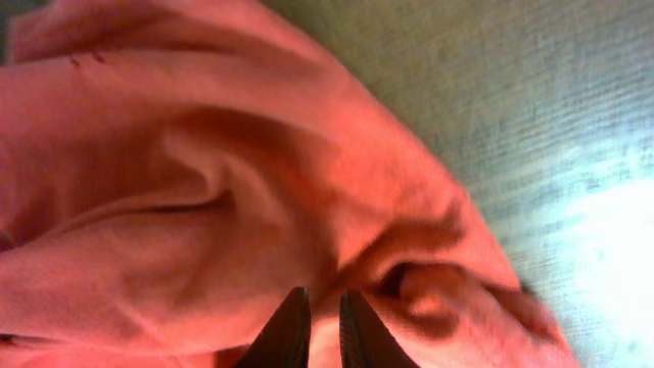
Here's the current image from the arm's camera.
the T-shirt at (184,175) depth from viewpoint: 4.3 in
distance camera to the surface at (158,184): 4.4 in
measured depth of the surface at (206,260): 4.4 in
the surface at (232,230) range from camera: 4.3 in
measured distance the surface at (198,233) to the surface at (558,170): 4.5 in
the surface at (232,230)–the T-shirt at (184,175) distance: 0.9 in
